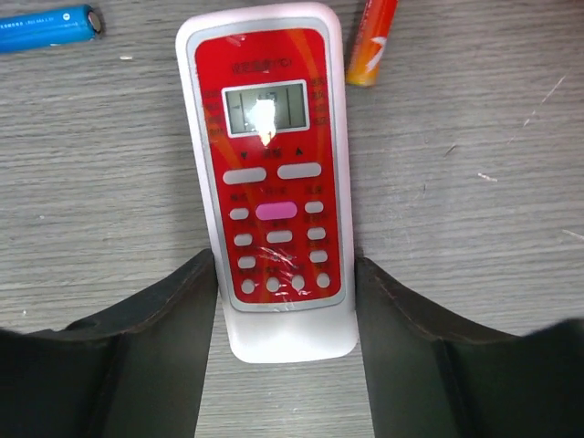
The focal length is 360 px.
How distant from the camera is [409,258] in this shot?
0.151 metres

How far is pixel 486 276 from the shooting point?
0.502ft

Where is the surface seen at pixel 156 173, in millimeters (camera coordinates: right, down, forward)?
(-54, -18, 141)

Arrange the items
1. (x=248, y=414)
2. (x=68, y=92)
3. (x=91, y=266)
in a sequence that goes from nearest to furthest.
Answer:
(x=68, y=92) → (x=91, y=266) → (x=248, y=414)

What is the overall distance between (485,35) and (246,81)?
8.6 cm

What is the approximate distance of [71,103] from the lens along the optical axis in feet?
0.436

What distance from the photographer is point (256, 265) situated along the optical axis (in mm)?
130

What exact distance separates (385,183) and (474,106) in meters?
0.043

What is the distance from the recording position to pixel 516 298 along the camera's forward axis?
0.156 metres

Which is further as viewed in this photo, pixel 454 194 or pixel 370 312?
pixel 454 194

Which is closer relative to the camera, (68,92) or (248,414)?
(68,92)

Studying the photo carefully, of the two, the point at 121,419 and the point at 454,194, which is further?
the point at 454,194

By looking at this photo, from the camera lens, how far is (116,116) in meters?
0.134

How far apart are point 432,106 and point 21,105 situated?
0.506 ft

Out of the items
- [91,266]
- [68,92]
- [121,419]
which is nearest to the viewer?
[121,419]

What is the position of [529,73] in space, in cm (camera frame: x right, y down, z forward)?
(8.6, -5.3, 12.8)

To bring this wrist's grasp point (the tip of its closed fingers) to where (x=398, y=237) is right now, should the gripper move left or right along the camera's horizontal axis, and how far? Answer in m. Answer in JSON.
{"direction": "right", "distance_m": 0.046}

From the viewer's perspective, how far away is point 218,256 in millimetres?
130

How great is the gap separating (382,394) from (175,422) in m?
0.056

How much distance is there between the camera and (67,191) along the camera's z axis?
5.63 inches

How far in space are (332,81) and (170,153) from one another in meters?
0.068

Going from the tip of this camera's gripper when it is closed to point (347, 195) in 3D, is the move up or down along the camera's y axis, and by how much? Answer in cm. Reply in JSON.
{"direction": "up", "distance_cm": 2.6}

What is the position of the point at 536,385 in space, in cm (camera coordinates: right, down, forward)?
(3.0, 2.0, 4.3)

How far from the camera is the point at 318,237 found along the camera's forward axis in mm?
127

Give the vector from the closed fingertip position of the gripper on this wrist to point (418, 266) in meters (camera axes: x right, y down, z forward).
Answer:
(0.056, 0.003, 0.003)

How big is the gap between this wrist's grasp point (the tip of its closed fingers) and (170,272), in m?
0.051

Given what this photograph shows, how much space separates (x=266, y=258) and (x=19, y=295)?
0.387ft
